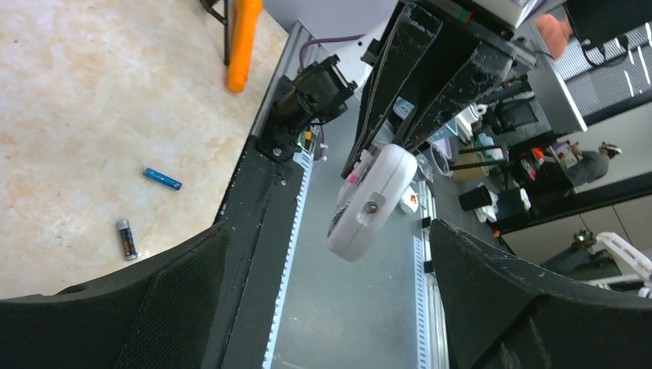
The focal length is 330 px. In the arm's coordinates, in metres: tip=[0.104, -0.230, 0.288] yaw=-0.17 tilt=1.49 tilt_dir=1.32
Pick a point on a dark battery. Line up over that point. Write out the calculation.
Dark battery: at (123, 224)
Going straight down, the gripper lands at: (331, 227)
Gap right in the image ~ -0.034 m
Gap up in the image ~ 0.085 m
Image right, in the arm's axes = (cos(yaw), sin(yaw)) = (cos(-0.17), sin(-0.17)) = (0.986, -0.169)
Image up, in the arm's axes = (-sin(yaw), cos(yaw)) = (0.169, 0.986)
Move = gap right * image right + gap up * image up = -0.034 * (0.986, -0.169) + 0.085 * (0.169, 0.986) = (-0.019, 0.090) m
New position = tip + move = (0.104, -0.230) + (-0.019, 0.090) = (0.085, -0.140) m
Distance to move = sqrt((-0.019)**2 + 0.090**2) = 0.092 m
Lined up already (within 0.02 m)? 0.092 >= 0.02, so no
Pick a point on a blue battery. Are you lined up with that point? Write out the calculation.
Blue battery: at (152, 174)
Going straight down, the gripper lands at: (331, 227)
Gap right in the image ~ -0.025 m
Gap up in the image ~ 0.152 m
Image right, in the arm's axes = (cos(yaw), sin(yaw)) = (cos(-0.17), sin(-0.17)) = (0.986, -0.169)
Image up, in the arm's axes = (-sin(yaw), cos(yaw)) = (0.169, 0.986)
Move = gap right * image right + gap up * image up = -0.025 * (0.986, -0.169) + 0.152 * (0.169, 0.986) = (0.001, 0.154) m
New position = tip + move = (0.104, -0.230) + (0.001, 0.154) = (0.105, -0.076) m
Distance to move = sqrt(0.001**2 + 0.154**2) = 0.154 m
Lined up (within 0.02 m)? 0.154 >= 0.02, so no
